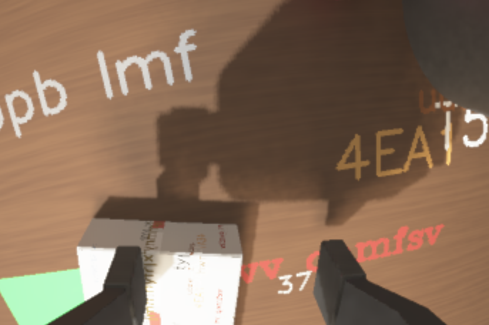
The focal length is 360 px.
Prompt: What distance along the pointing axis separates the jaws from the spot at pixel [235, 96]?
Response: Estimated 1.2in.

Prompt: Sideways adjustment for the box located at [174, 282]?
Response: Roughly 0.9in to the left for the box located at [174, 282].

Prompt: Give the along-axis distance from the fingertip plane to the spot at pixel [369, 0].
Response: 1.2in in the pointing direction.

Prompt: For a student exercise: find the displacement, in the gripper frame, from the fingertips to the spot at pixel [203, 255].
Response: Travel 0.4in to the left, 0.1in up and 0.2in forward.

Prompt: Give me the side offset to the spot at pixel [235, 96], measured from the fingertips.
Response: Roughly 0.1in to the right for the spot at pixel [235, 96].

